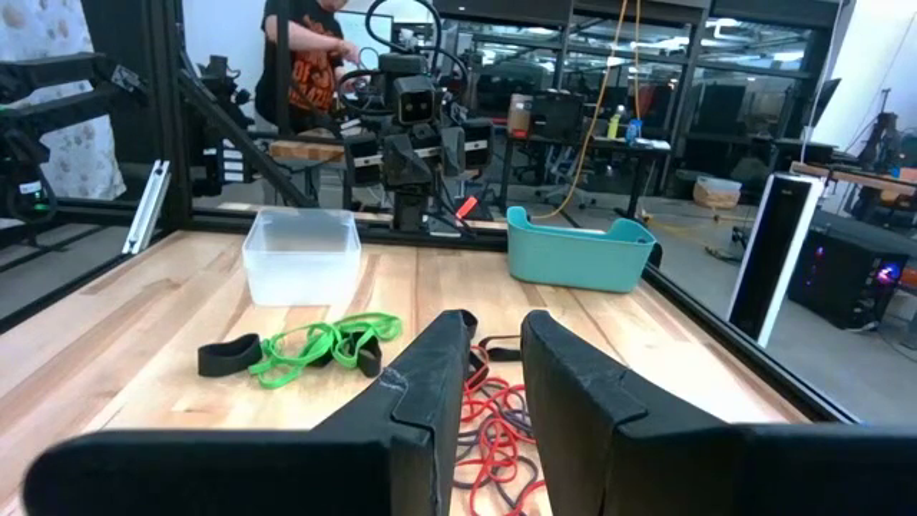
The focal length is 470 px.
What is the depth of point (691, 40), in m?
4.172
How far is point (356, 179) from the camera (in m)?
0.565
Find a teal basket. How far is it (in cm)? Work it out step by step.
Pixel: (565, 257)
Edges: (509, 242), (648, 259)
Apparent span = √((648 − 509)² + (259 − 242)²) = 140 px
True span ≈ 18.4 cm
Depth = focal length × true span / apparent span = 470 × 18.4 / 140 = 61.8 cm
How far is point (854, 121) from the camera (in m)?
3.364
